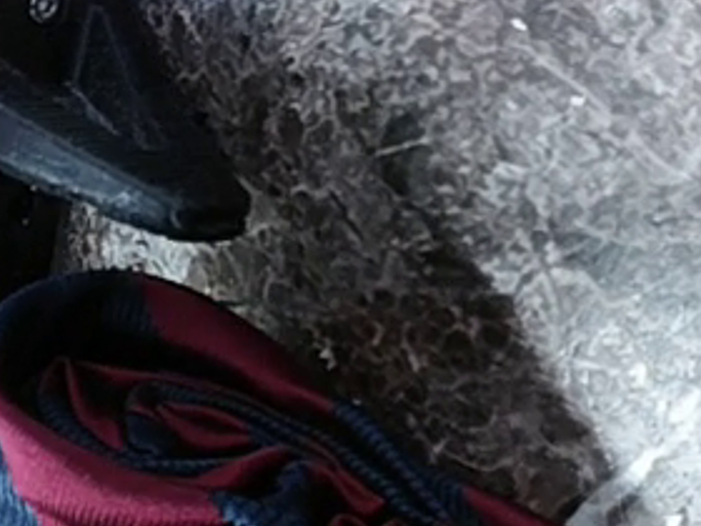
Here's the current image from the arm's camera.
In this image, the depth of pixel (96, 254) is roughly 17.5 centimetres.
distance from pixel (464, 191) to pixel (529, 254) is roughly 1.2 centimetres
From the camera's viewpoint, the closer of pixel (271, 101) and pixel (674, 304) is pixel (674, 304).
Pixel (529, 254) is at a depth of 9.0 centimetres.
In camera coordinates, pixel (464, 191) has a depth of 9.7 centimetres.
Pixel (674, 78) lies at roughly 7.6 centimetres from the camera.
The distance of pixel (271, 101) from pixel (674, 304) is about 7.0 centimetres.
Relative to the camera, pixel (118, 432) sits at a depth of 9.6 centimetres.
